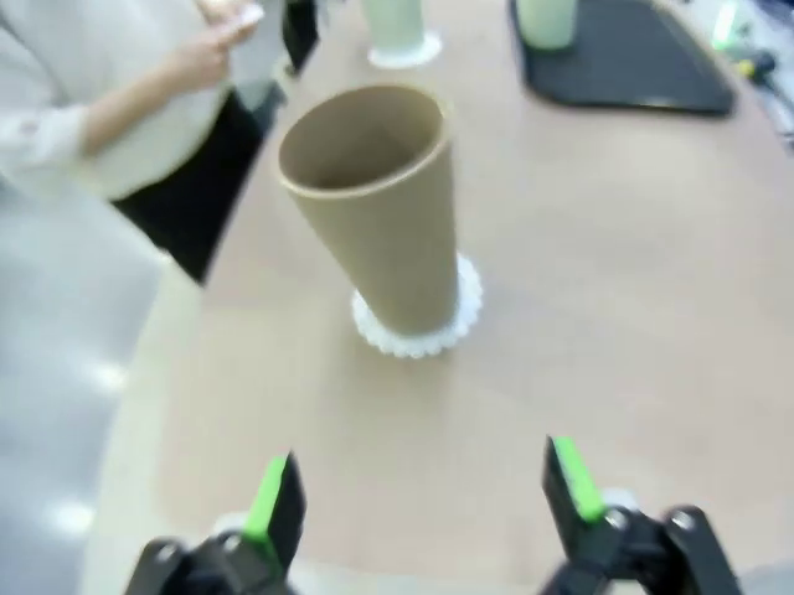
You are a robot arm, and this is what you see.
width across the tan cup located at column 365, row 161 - 7.3 centimetres
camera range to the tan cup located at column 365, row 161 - 26.2 centimetres
